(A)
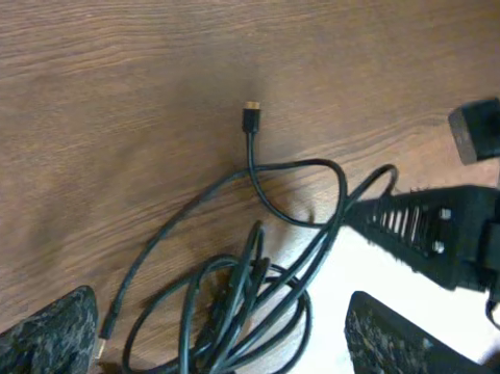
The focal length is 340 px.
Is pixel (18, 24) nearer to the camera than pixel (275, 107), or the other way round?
pixel (18, 24)
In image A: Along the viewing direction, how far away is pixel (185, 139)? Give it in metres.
0.316 m
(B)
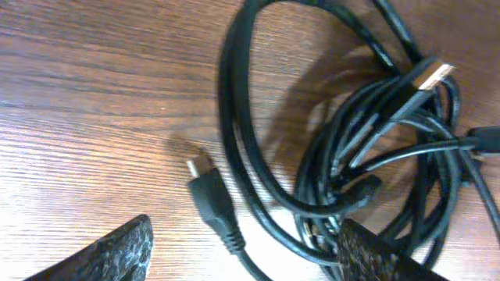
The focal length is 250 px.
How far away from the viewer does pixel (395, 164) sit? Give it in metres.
0.177 m
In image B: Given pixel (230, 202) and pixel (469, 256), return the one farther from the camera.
pixel (469, 256)
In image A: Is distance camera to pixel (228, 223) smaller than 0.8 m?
yes
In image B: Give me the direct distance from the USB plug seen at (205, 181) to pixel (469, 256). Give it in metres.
0.268 m
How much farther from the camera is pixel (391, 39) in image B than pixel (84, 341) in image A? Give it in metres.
0.063 m
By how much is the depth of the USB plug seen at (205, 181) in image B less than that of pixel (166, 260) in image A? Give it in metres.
0.162 m
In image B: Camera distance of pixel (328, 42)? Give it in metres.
0.138 m
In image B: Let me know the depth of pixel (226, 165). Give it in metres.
0.143 m
